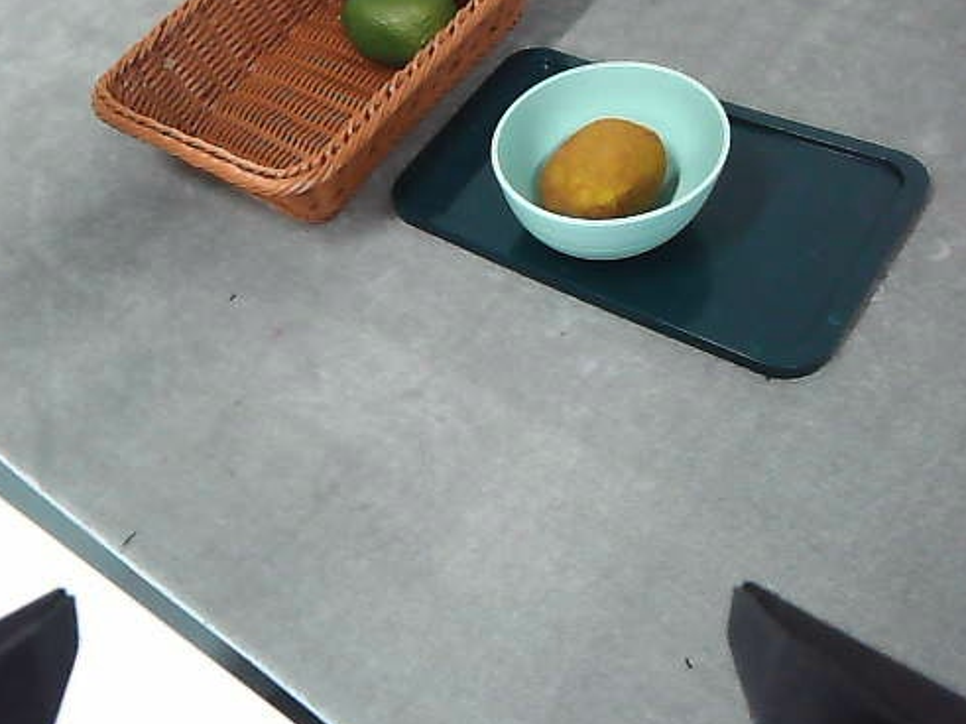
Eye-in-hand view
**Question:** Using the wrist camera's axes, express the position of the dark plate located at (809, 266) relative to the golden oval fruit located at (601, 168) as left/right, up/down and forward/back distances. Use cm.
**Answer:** right 10.7 / down 5.1 / back 0.0

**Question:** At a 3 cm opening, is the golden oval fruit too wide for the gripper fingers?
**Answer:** yes

